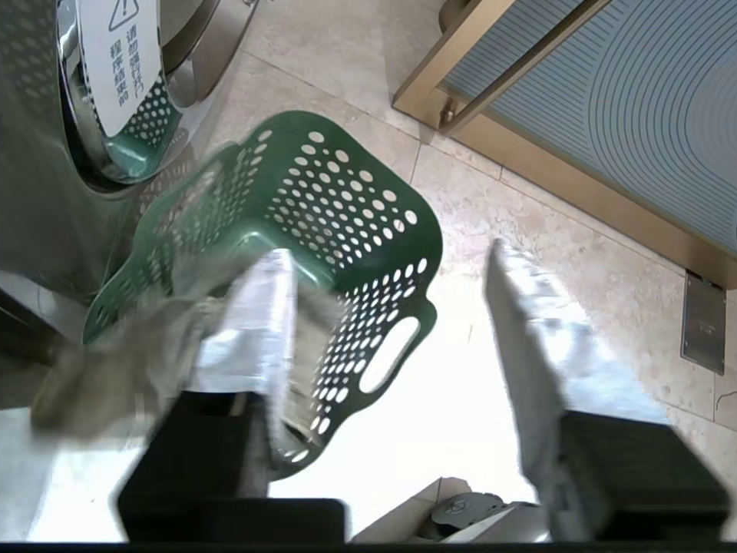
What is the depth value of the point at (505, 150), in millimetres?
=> 1068
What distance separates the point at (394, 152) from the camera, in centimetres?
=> 102.5
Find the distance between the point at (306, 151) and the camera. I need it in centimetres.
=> 65.7
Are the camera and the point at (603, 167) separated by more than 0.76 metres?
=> Yes
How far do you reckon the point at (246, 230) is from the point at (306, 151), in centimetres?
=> 22.4
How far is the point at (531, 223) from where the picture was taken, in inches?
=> 44.4
